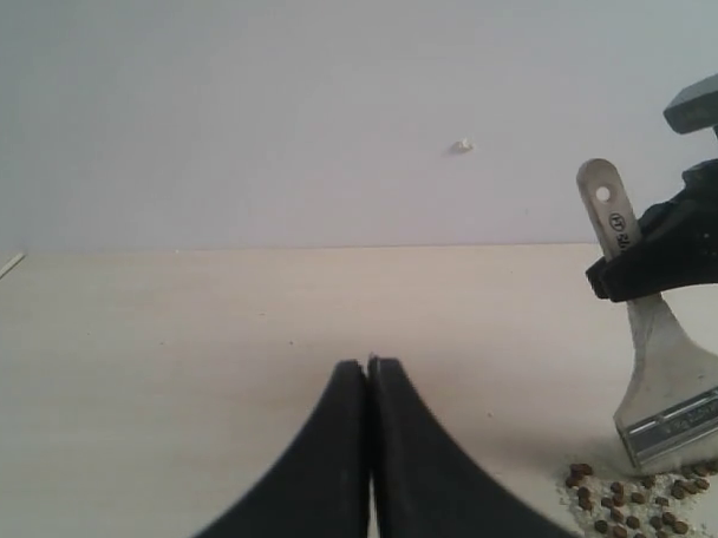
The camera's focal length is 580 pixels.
[request] Which sits further from the lens, the spot at <309, 441> or the brush at <668, 393>?
[reply] brush at <668, 393>
[request] dist the spot at <373, 387> to the brush at <668, 393>, in centimetres?
[reply] 30.6
[request] i need the depth for the spot at <267, 487>
Give it in centimetres.
[reply] 7.4
[request] Tell me how much more distant the spot at <452, 229> is than the spot at <64, 349>. Give it in centimetres.
[reply] 17.8
[request] distance from camera to the spot at <585, 26>, in centimetres?
[reply] 57.7
